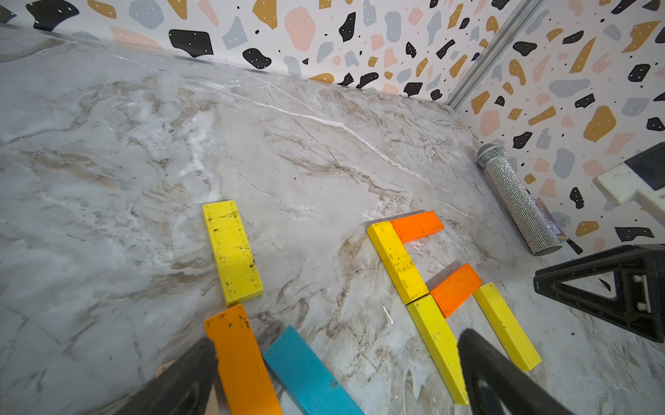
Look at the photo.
Check whether the distance from the camera to point (496, 173) exceeds 10in.

Yes

How far from the camera would you say point (555, 213) is in inches? Tell me briefly.

Roughly 20.6in from the viewpoint.

Point (460, 73) vs point (358, 159), which is nearer the lens? Tell me briefly.

Should be point (358, 159).

What is the true 3D distance from point (555, 213) to point (460, 73) in inches? Tell me briefly.

Approximately 15.6in.

Estimate, in the real 3D scene, the distance from point (546, 388) to point (496, 173). Measure in inches. Tell me briefly.

Approximately 13.1in.

What's the z-distance of point (216, 24) from the camera in inches? Tell me briefly.

Estimated at 13.9in.

Find the depth of point (443, 243). Measure in inches. Tell me briefly.

13.0in, roughly.

What's the length of the vector from point (358, 159) to point (443, 243) in inches? Tell me briefly.

Estimated: 6.7in.

